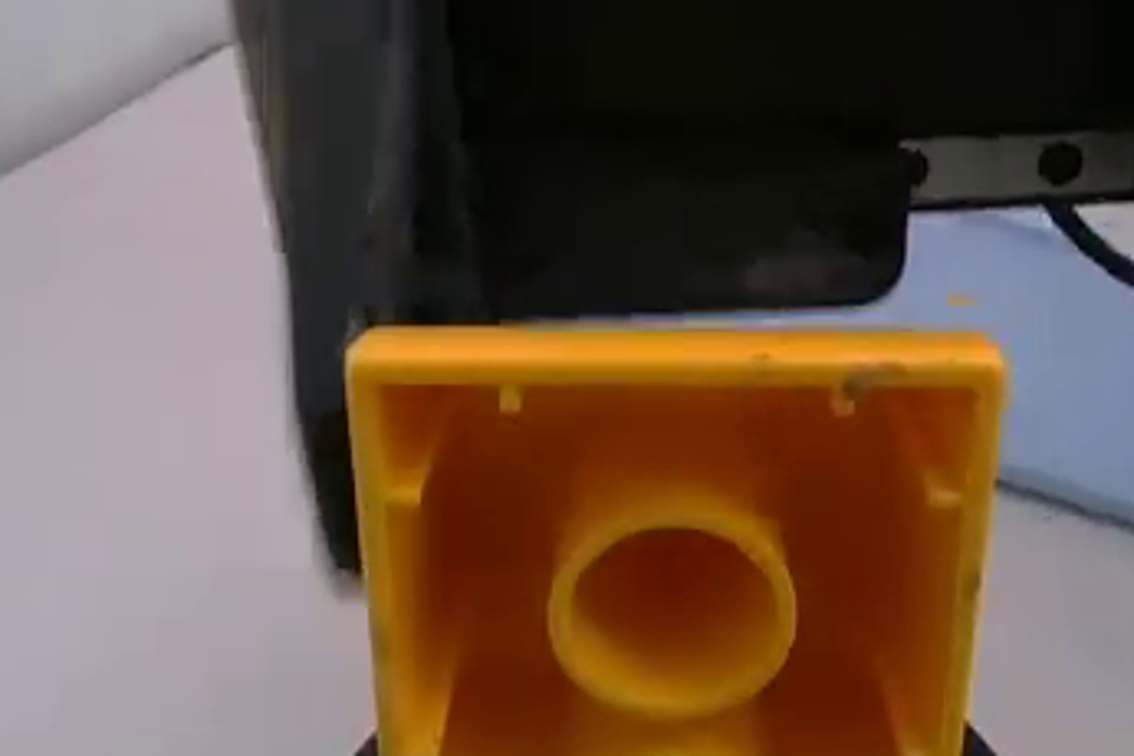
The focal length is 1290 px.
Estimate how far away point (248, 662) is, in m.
0.372
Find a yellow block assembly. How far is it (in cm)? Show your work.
Location: (672, 560)
Edge pixels: (379, 711), (964, 711)
Size in the image = 964 − 379 = 585 px
Actual size ≈ 3.1 cm
Distance from the camera = focal length × actual size / size in the image = 1290 × 3.1 / 585 = 6.8 cm
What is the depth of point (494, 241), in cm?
14.7
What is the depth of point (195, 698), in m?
0.357
